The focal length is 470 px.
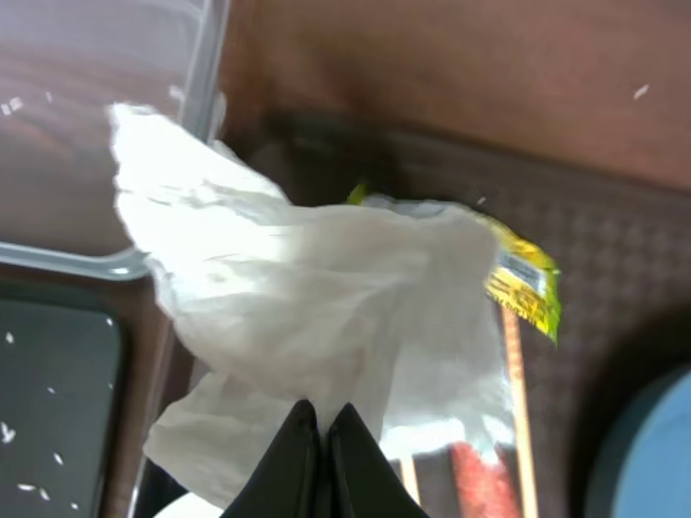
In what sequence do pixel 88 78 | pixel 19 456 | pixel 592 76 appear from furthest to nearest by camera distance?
pixel 592 76 → pixel 88 78 → pixel 19 456

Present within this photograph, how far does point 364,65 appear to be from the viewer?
11.14 inches

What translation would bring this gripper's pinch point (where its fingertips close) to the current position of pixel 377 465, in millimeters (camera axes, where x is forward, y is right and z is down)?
(-28, 11, -5)

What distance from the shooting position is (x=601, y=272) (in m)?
0.285

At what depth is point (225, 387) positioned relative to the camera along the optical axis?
120 millimetres

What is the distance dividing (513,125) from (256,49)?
16.2 cm

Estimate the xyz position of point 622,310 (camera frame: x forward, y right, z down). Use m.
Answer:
(0.284, 0.164, 0.030)

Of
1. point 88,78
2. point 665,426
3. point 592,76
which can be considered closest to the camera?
point 88,78

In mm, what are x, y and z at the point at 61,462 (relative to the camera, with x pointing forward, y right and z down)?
(219, -139, 100)

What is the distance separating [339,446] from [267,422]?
0.046 metres

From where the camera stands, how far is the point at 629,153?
0.304m

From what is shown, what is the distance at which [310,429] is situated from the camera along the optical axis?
8.0 centimetres

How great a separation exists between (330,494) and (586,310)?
0.822 feet

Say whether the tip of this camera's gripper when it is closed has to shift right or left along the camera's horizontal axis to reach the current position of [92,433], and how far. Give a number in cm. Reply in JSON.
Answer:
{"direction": "left", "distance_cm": 11.9}

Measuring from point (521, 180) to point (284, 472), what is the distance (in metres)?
0.258

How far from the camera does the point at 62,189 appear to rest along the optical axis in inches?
9.47

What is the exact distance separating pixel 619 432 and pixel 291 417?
8.87 inches

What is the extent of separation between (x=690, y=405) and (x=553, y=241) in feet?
0.393

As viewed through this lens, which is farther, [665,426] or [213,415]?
[665,426]

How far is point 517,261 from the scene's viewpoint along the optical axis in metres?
0.243

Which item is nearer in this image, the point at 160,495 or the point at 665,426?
the point at 160,495

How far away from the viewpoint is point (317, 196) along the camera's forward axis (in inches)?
10.31

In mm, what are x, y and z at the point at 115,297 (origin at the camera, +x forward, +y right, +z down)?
(236, -119, 20)

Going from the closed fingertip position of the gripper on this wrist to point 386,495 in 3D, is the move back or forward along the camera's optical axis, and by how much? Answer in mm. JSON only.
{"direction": "back", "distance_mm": 36}

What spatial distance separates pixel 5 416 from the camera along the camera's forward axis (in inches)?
8.56

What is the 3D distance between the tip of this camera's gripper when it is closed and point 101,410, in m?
0.179
